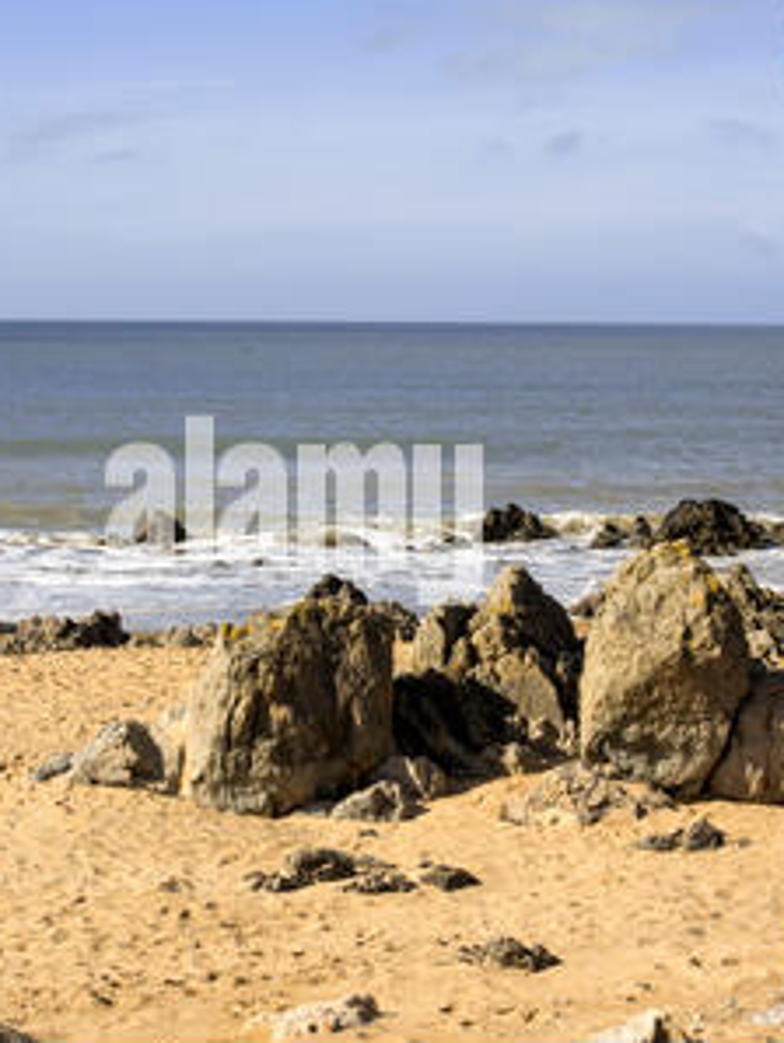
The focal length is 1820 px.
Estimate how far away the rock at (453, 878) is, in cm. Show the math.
Edge pixels: (419, 872), (481, 884)
True size ≈ 37.8 cm
Size in the image = √((481 − 419)² + (884 − 872)²) = 63 px
Distance from the camera = focal length × true size ÷ size in the image = 1820 × 37.8 ÷ 63 = 1092.0 cm
